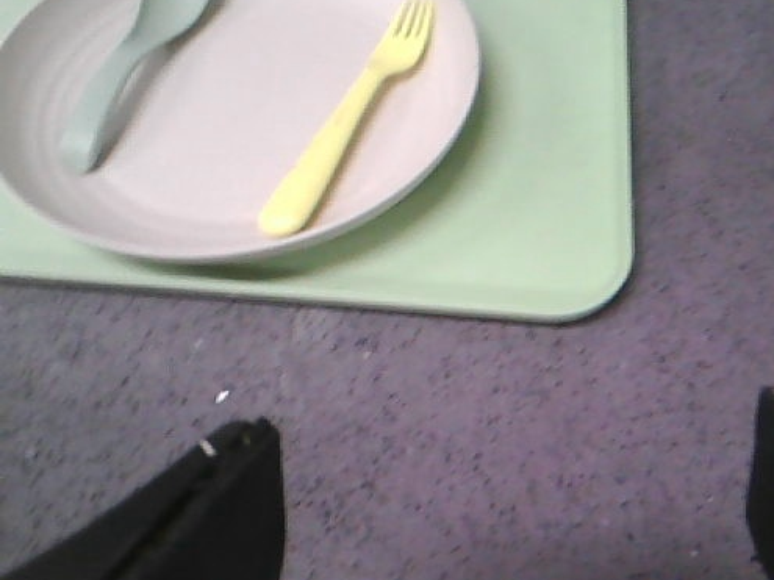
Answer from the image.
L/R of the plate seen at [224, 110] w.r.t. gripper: Left.
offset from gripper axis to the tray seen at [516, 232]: 5 mm to the right, then 37 mm down.
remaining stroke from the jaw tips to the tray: 224 mm.
